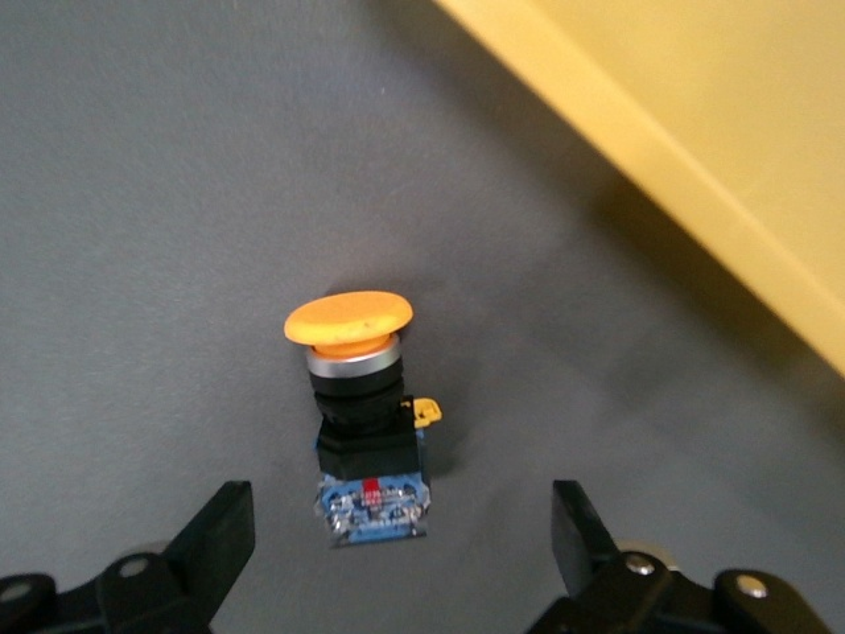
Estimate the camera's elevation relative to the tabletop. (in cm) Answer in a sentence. It's 17.4 cm up.
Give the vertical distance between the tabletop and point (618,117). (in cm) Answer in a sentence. Its height is 3.3 cm.
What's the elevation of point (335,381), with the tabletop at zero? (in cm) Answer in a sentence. It's 2.8 cm up.
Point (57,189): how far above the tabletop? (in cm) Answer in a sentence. It's 0.0 cm up.
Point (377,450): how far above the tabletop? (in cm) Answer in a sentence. Its height is 2.7 cm.
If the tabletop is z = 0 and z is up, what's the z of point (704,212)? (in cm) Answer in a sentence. It's 3.3 cm up.
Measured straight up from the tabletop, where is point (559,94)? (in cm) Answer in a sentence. It's 3.4 cm up.
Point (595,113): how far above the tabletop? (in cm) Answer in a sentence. Its height is 3.4 cm.
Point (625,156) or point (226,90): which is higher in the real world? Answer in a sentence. Point (625,156) is higher.
